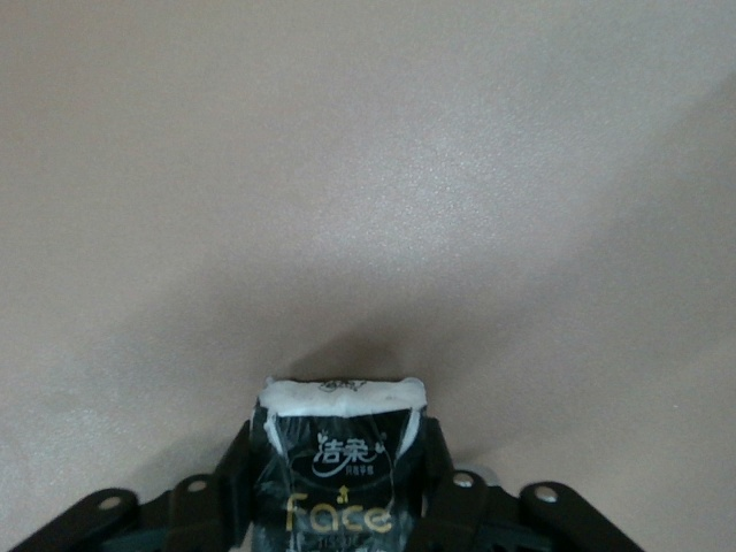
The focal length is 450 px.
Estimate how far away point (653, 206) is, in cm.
14.4
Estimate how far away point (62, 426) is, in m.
0.149
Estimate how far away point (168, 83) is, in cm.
14.7
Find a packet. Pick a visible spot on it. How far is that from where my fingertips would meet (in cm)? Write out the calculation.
Where the fingertips would meet: at (341, 439), depth ≈ 16.4 cm
Packet: at (336, 445), depth ≈ 12.2 cm
Forward = object depth - fingertip depth = 12.2 - 16.4 = -4.2 cm
Right of the fingertips ≈ 0.1 cm
Down from the fingertips ≈ -1.4 cm
Straight-line distance = sqrt(forward^2 + right^2 + down^2) = sqrt((-4.2)^2 + 0.1^2 + (-1.4)^2) = 4.4 cm
